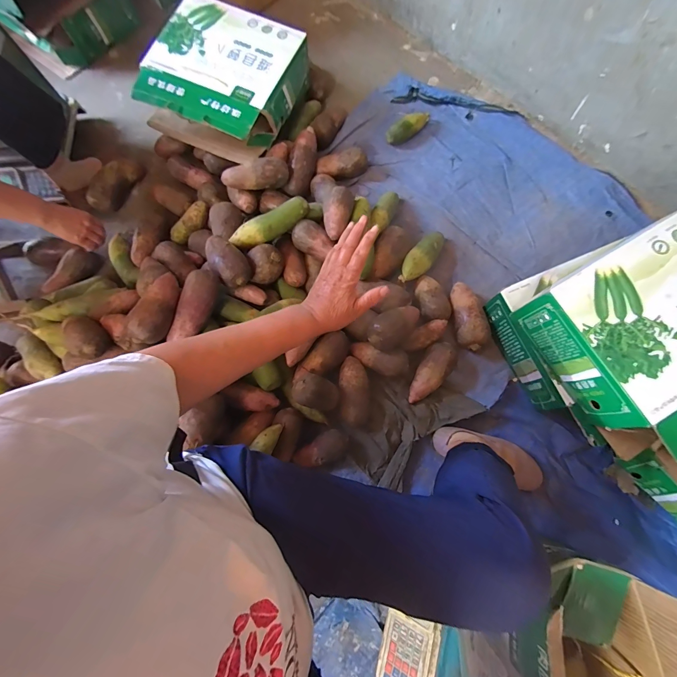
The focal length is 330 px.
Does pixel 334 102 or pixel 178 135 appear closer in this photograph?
pixel 178 135

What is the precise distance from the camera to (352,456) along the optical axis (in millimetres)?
753

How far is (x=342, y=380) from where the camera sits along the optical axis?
756 millimetres

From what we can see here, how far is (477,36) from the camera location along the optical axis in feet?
3.101

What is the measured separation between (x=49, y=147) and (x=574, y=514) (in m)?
1.502

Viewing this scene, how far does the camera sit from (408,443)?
2.427ft

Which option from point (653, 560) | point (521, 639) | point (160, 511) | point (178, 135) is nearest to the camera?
point (160, 511)

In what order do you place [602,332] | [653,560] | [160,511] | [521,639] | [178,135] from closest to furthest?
[160,511] → [521,639] → [602,332] → [653,560] → [178,135]

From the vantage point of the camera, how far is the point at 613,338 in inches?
21.10

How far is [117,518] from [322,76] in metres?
1.213

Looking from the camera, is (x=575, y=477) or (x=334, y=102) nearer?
(x=575, y=477)

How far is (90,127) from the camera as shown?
1065 millimetres

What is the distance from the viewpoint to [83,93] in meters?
1.100

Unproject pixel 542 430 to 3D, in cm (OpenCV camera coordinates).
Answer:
(46.5, 21.2, 75.1)

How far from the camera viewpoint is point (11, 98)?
2.543 feet

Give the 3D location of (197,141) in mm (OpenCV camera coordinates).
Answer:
(-377, -525, 908)

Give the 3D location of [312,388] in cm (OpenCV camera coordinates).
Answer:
(-5.3, 10.6, 68.6)

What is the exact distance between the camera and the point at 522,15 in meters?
0.836

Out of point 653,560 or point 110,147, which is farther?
point 110,147

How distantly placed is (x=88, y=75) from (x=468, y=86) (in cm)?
123.4

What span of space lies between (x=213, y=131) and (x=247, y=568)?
3.311 feet

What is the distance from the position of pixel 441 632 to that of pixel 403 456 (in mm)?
309

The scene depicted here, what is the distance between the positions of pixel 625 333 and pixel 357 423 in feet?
1.661
